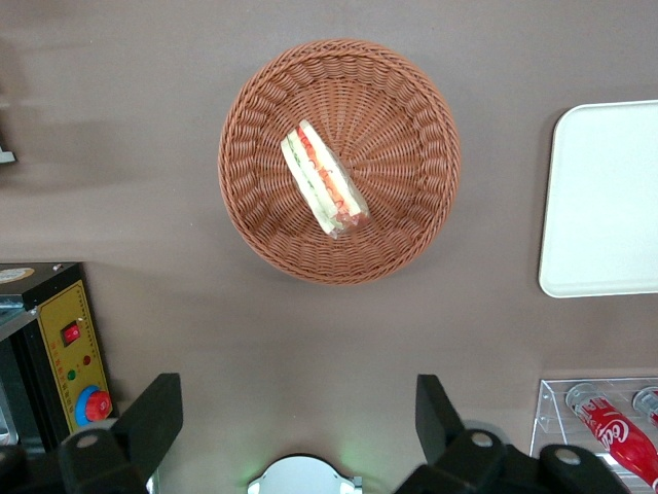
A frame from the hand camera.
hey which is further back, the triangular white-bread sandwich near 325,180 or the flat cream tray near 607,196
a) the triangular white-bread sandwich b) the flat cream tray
b) the flat cream tray
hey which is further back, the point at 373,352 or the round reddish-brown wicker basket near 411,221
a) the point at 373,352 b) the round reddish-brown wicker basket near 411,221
a) the point at 373,352
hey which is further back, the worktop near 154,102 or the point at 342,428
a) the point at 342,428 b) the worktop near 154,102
a) the point at 342,428
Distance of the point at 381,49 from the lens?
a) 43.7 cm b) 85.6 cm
a) 43.7 cm
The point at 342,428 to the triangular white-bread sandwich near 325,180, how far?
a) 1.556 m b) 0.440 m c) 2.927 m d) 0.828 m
b) 0.440 m
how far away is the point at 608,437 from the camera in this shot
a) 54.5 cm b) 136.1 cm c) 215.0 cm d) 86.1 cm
a) 54.5 cm
